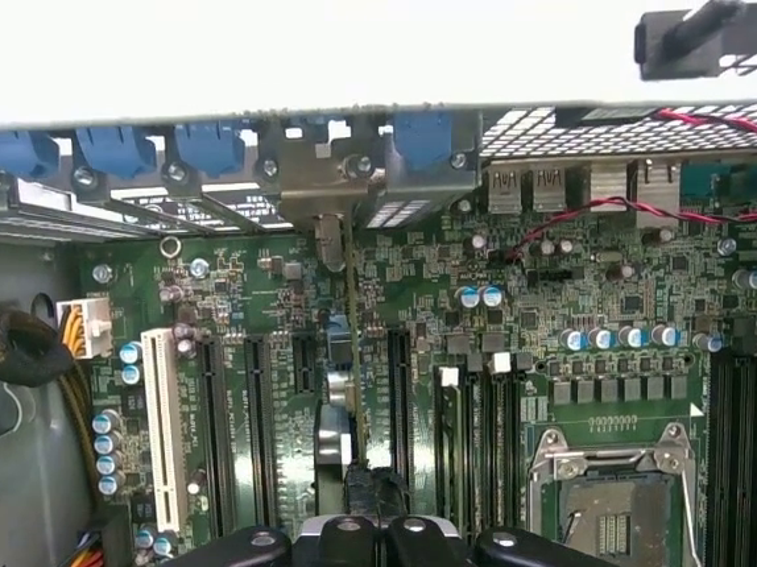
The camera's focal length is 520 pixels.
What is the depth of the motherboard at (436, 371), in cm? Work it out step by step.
Real span ≈ 26.5 cm
Endpoints: (111, 356), (709, 384)
Span in pixels = sqrt((709 - 111)^2 + (384 - 356)^2) = 599 px
Distance from the camera = focal length * real span / span in pixels = 520 * 26.5 / 599 = 23.0 cm
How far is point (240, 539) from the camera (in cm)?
9.9
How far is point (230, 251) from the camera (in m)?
0.22
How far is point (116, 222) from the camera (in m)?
0.16
